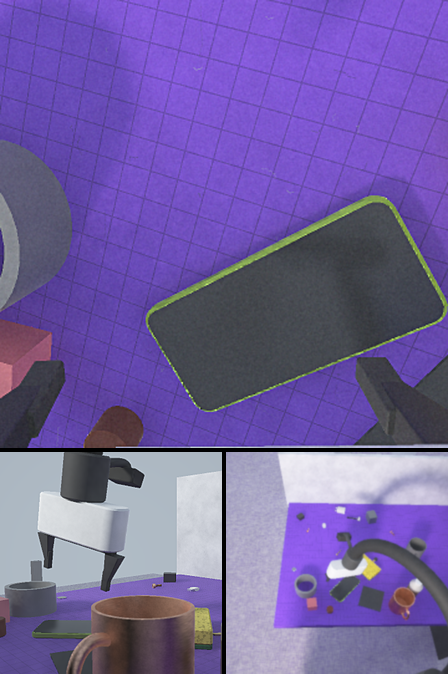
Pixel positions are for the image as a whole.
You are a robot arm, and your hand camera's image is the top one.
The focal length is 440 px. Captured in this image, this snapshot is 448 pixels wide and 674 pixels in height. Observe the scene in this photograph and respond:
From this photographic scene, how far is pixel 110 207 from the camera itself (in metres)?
0.237

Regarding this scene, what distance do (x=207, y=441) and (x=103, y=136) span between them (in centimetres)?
18.4

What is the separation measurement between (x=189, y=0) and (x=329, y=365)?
191 mm

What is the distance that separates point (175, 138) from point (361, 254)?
10.6 centimetres

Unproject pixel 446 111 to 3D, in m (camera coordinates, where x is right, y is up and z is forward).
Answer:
(0.097, 0.049, 0.198)

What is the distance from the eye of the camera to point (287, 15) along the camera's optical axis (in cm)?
20.1

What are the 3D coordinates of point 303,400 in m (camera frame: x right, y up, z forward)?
(0.043, -0.096, 0.242)

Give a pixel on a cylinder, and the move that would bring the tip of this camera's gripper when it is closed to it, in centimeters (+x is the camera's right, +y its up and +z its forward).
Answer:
(116, 430), offset (-5.5, -6.2, 8.3)

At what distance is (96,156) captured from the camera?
232 millimetres

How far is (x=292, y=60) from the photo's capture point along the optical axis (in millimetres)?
204

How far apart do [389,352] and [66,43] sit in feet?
0.745

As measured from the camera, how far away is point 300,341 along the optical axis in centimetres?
22.5

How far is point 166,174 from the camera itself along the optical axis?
0.745 ft

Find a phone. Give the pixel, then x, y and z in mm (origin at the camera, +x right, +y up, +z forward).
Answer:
[299, 306], at (37, -41, 221)

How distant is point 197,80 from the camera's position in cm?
21.4

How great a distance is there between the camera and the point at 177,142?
8.75 inches
